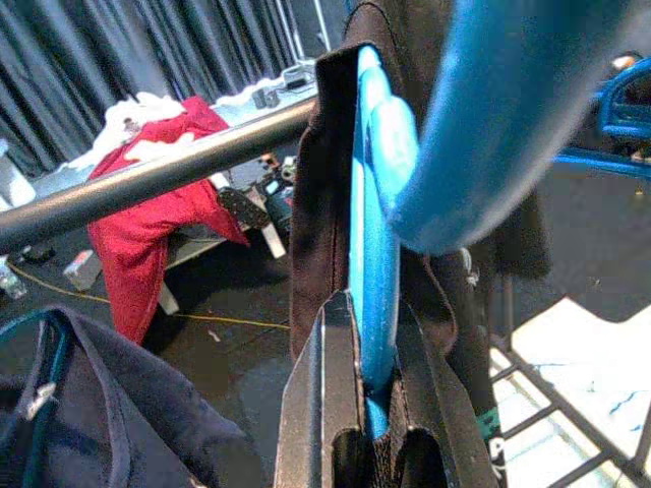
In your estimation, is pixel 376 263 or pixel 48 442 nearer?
pixel 376 263

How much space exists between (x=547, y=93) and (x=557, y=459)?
992 mm

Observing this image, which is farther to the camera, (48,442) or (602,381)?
(602,381)

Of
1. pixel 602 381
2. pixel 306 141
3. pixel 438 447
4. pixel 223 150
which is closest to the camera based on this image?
pixel 438 447

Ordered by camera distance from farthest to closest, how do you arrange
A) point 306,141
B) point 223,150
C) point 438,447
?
1. point 223,150
2. point 306,141
3. point 438,447

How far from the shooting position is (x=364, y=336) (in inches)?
2.82

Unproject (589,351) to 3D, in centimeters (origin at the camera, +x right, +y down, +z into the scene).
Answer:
(63.0, 27.1, 99.0)

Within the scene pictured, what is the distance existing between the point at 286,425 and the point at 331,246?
0.085m

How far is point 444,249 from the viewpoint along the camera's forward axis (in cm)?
7.0

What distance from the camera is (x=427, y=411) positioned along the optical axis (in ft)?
0.216

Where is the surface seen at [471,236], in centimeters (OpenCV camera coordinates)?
(2.4, 0.0, 6.9)

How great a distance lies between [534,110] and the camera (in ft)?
0.202

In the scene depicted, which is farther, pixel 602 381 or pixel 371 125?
pixel 602 381

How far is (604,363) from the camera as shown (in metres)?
0.956

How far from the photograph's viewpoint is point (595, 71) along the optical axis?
0.199 ft

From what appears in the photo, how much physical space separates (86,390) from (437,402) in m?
0.307

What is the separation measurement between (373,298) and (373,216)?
1.4 centimetres

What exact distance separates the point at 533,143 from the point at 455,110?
0.043 ft

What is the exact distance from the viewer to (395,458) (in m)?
0.066

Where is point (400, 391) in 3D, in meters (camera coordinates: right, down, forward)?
(0.012, 0.026, 0.069)

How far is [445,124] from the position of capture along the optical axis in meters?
0.064

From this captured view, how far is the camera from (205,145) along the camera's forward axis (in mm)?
233
